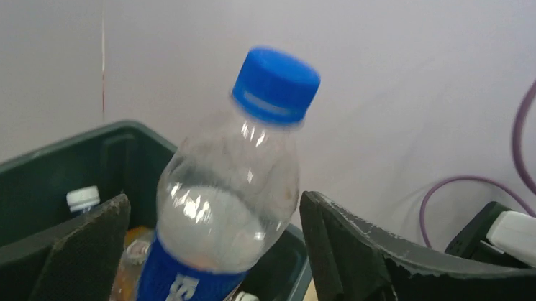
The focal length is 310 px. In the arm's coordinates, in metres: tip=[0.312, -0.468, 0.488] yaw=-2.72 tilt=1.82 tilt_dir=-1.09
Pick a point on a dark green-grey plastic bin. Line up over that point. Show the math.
Dark green-grey plastic bin: pixel (27, 169)
Going straight down, the gripper lands at: (220, 197)
Error right in the picture ≈ -0.169 m
Error up in the picture ≈ 0.124 m
Picture right, in the arm's axes = (cos(yaw), sin(yaw)) = (cos(-2.72), sin(-2.72)) = (-0.912, -0.409)
Picture up, in the arm's axes = (-sin(yaw), cos(yaw)) = (0.409, -0.912)
Move = error right × picture right + error up × picture up = -0.169 × (-0.912, -0.409) + 0.124 × (0.409, -0.912) = (0.205, -0.044) m
Target = tip + move = (0.312, -0.468) + (0.205, -0.044) = (0.517, -0.512) m
Length of the move = √(0.205² + (-0.044)²) = 0.210 m
Lined up already (within 0.02 m)? 0.210 ≥ 0.02, so no
